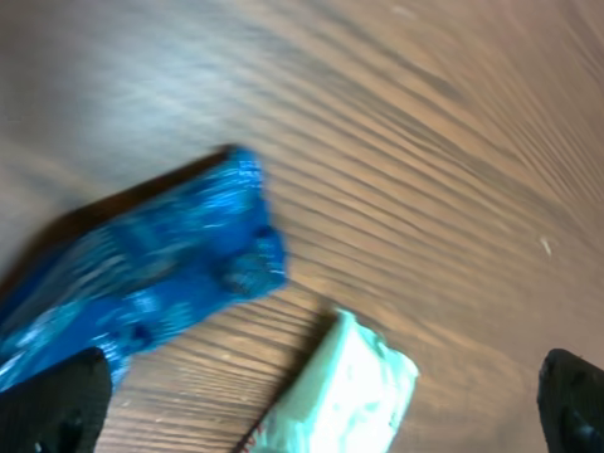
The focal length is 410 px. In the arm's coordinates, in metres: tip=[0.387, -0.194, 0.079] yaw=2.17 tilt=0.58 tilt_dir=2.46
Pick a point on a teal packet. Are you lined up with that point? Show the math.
Teal packet: at (337, 414)
Spot straight below the gripper: (226, 280)
Gap right in the image ≈ 0.045 m
Gap up in the image ≈ -0.074 m
Image right, in the arm's axes = (cos(yaw), sin(yaw)) = (cos(2.17), sin(2.17)) = (-0.564, 0.826)
Image up, in the arm's axes = (-sin(yaw), cos(yaw)) = (-0.826, -0.564)
Move = gap right × image right + gap up × image up = 0.045 × (-0.564, 0.826) + (-0.074) × (-0.826, -0.564) = (0.036, 0.079) m
New position = tip + move = (0.387, -0.194) + (0.036, 0.079) = (0.423, -0.115) m
Length of the move = √(0.036² + 0.079²) = 0.087 m
Lined up (within 0.02 m)? 0.087 ≥ 0.02, so no
